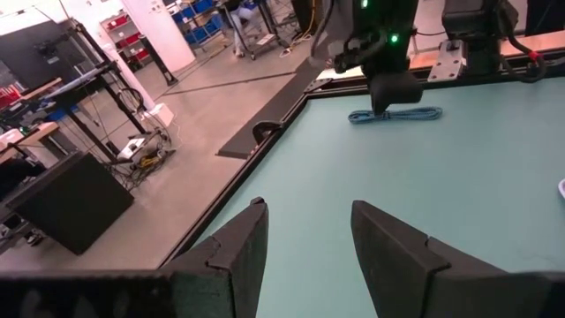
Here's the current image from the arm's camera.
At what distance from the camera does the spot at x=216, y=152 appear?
2433 millimeters
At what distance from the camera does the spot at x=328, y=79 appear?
754 millimeters
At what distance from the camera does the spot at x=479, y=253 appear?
297 millimeters
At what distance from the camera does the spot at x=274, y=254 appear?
401 millimeters
